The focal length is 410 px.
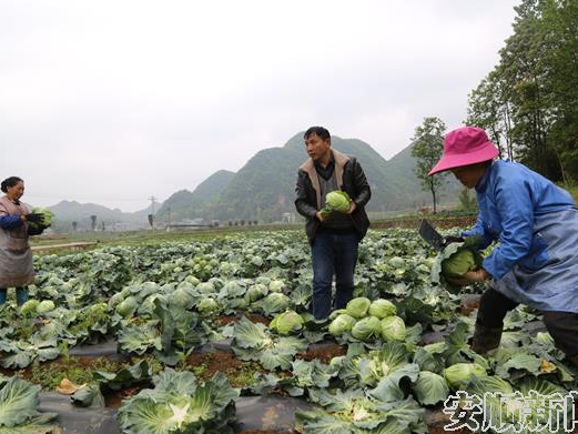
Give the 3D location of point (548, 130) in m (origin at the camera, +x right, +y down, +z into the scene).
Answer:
(21.32, -7.10, 32.92)

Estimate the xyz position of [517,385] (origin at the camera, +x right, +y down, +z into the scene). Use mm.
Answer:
(1610, 1187, 2855)

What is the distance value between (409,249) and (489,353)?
25.9 ft

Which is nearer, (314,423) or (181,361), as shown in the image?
(314,423)

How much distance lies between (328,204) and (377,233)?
44.9 ft

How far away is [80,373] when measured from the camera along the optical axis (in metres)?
3.86

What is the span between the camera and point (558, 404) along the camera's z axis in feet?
8.30

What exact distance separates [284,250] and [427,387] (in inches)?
313

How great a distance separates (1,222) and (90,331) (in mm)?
2809

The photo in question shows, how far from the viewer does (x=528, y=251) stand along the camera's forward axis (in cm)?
264

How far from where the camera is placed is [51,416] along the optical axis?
9.42ft

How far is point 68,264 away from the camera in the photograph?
12.1 metres

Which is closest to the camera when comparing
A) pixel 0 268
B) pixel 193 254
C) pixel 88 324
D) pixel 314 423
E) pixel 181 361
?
pixel 314 423

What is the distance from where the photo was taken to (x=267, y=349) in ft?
13.1

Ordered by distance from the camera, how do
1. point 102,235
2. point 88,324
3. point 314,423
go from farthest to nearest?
point 102,235, point 88,324, point 314,423

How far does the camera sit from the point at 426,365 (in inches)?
120

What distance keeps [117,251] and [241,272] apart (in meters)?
7.15

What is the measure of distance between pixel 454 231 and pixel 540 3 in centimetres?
2804

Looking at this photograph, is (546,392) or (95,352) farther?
(95,352)

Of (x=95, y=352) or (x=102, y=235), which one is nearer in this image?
(x=95, y=352)

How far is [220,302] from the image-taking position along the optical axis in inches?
225

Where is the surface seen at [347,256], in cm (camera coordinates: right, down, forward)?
(69, 46, 476)

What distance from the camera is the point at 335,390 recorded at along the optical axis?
3.09 m
